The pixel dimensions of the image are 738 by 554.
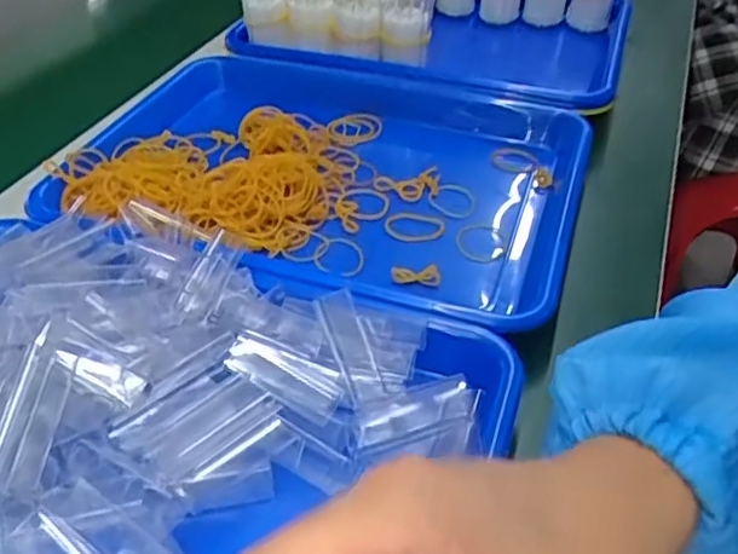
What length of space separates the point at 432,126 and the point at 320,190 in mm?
131

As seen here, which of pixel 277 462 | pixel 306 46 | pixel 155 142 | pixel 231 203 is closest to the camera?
pixel 277 462

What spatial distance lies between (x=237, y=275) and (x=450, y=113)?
0.845ft

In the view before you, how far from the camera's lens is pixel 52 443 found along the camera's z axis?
0.306 m

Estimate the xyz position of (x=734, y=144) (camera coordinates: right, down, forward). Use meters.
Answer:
(0.518, -0.188, 1.034)

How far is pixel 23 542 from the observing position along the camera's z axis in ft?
0.915

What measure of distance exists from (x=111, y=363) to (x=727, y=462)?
0.247 metres

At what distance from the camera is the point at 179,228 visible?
16.85 inches

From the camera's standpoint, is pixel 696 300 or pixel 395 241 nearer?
pixel 696 300

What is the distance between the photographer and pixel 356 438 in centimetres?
33.7

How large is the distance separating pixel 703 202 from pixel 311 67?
28.61 inches

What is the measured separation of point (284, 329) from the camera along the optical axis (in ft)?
1.165

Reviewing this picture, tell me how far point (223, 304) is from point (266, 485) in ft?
0.301

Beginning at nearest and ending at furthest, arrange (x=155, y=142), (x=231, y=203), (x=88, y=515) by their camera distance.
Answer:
1. (x=88, y=515)
2. (x=231, y=203)
3. (x=155, y=142)

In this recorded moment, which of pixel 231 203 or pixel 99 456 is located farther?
pixel 231 203

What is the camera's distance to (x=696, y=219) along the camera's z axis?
1087 mm

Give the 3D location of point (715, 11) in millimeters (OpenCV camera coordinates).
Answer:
(541, -414, 1139)

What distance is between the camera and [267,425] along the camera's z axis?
0.324 meters

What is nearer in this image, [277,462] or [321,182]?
[277,462]

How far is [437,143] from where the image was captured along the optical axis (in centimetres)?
57.1

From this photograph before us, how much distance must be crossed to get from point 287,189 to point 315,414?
19.1cm

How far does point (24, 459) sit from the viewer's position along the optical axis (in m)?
0.299

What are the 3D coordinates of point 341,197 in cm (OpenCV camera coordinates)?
(-1.8, -5.3, 49.0)
